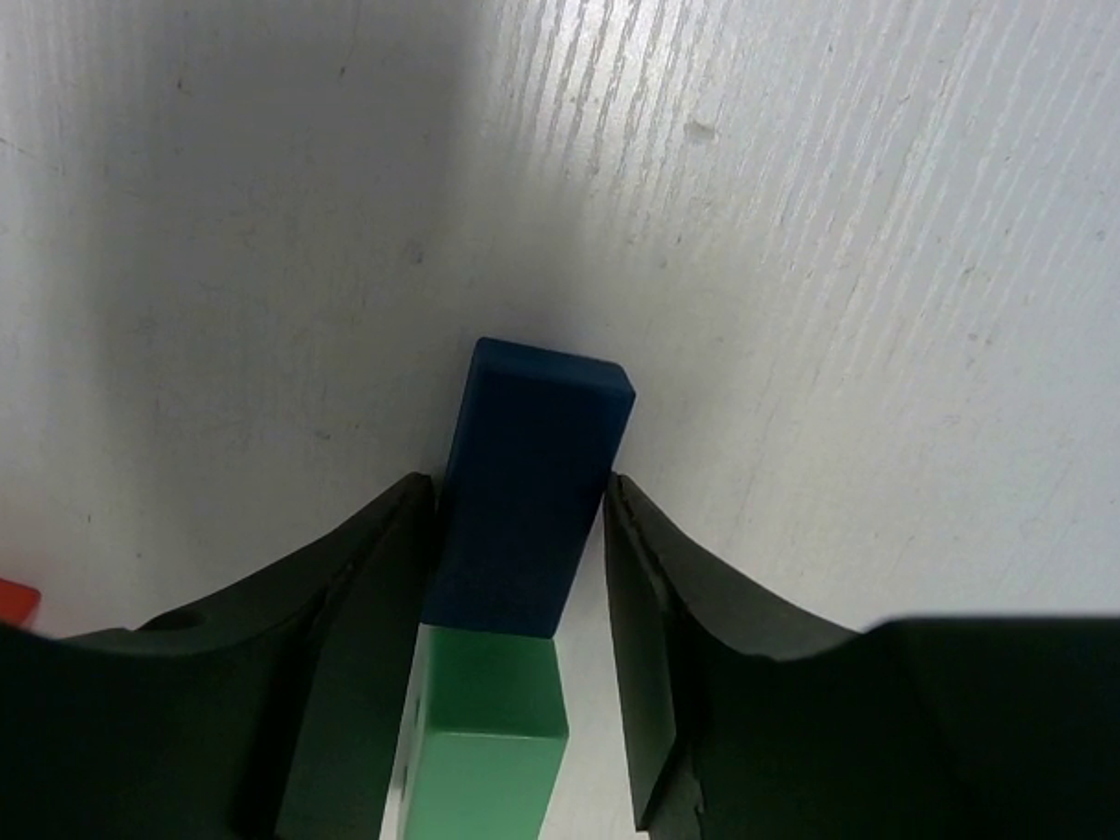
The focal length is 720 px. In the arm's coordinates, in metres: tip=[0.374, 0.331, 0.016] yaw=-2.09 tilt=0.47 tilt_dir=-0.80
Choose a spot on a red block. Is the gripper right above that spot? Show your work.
Red block: at (8, 601)
Where the gripper would land: (517, 489)
Error right in the picture ≈ -0.104 m
Error up in the picture ≈ -0.019 m
Picture right, in the arm's axes = (cos(yaw), sin(yaw)) = (cos(-2.09), sin(-2.09)) = (-0.496, -0.868)
Picture up, in the arm's axes = (-sin(yaw), cos(yaw)) = (0.868, -0.496)
Move = error right · picture right + error up · picture up = -0.104 · (-0.496, -0.868) + (-0.019) · (0.868, -0.496) = (0.035, 0.100) m
New position = tip + move = (0.374, 0.331) + (0.035, 0.100) = (0.409, 0.431) m
Length of the move = √(0.035² + 0.100²) = 0.106 m
Lined up (within 0.02 m)? 0.106 ≥ 0.02, so no
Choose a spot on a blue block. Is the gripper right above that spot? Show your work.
Blue block: at (544, 415)
Where the gripper would land: (517, 489)
Error right in the picture ≈ 0.005 m
Error up in the picture ≈ 0.022 m
Picture right, in the arm's axes = (cos(yaw), sin(yaw)) = (cos(-2.09), sin(-2.09)) = (-0.496, -0.868)
Picture up, in the arm's axes = (-sin(yaw), cos(yaw)) = (0.868, -0.496)
Move = error right · picture right + error up · picture up = 0.005 · (-0.496, -0.868) + 0.022 · (0.868, -0.496) = (0.017, -0.015) m
New position = tip + move = (0.374, 0.331) + (0.017, -0.015) = (0.391, 0.316) m
Length of the move = √(0.017² + (-0.015)²) = 0.023 m
Lined up (within 0.02 m)? 0.023 ≥ 0.02, so no
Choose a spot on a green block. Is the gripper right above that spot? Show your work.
Green block: at (492, 719)
Where the gripper would land: (517, 489)
Error right in the picture ≈ -0.007 m
Error up in the picture ≈ -0.040 m
Picture right, in the arm's axes = (cos(yaw), sin(yaw)) = (cos(-2.09), sin(-2.09)) = (-0.496, -0.868)
Picture up, in the arm's axes = (-sin(yaw), cos(yaw)) = (0.868, -0.496)
Move = error right · picture right + error up · picture up = -0.007 · (-0.496, -0.868) + (-0.040) · (0.868, -0.496) = (-0.031, 0.026) m
New position = tip + move = (0.374, 0.331) + (-0.031, 0.026) = (0.343, 0.357) m
Length of the move = √((-0.031)² + 0.026²) = 0.040 m
Lined up (within 0.02 m)? 0.040 ≥ 0.02, so no
